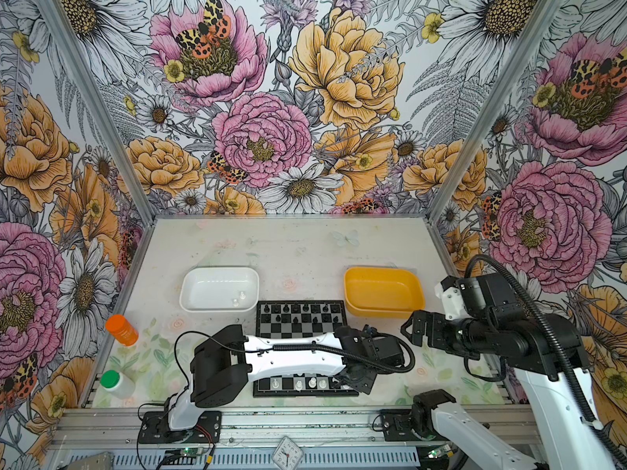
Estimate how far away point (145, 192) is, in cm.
119.3
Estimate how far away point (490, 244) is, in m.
0.958
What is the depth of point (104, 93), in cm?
90.4
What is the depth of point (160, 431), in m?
0.740
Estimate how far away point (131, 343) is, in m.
0.887
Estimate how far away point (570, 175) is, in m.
0.695
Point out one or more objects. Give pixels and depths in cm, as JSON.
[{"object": "green capped white bottle", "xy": [117, 384], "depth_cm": 73.8}, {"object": "small white analog clock", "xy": [287, 454], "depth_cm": 69.7}, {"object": "orange capped bottle", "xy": [118, 326], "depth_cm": 81.8}, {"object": "white plastic bin", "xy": [204, 289], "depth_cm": 102.1}, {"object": "aluminium frame rail", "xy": [167, 426], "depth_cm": 61.8}, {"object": "yellow plastic bin", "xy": [396, 292], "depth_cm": 99.6}]
